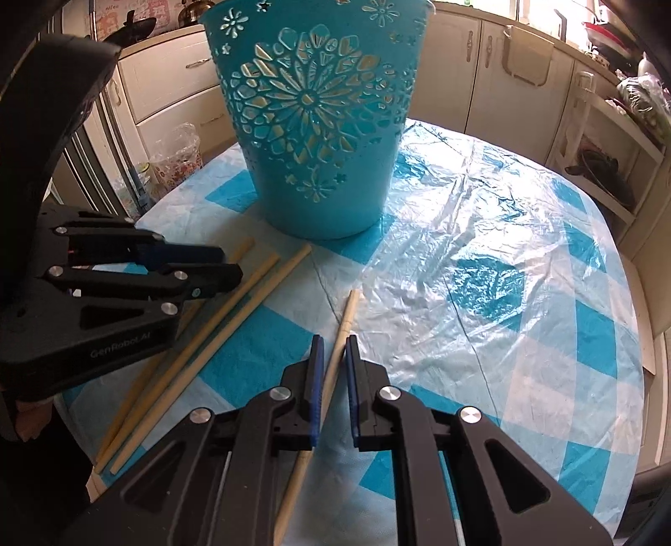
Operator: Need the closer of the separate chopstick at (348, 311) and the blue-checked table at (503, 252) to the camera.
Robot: The separate chopstick is closer.
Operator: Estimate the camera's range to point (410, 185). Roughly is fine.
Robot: Approximately 0.21 m.
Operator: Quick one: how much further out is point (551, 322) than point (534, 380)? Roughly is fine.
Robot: It's 0.02 m deeper.
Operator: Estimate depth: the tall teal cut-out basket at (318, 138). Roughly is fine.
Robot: Estimated at 0.11 m.
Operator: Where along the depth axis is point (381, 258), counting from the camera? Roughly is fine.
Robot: 0.16 m from the camera.
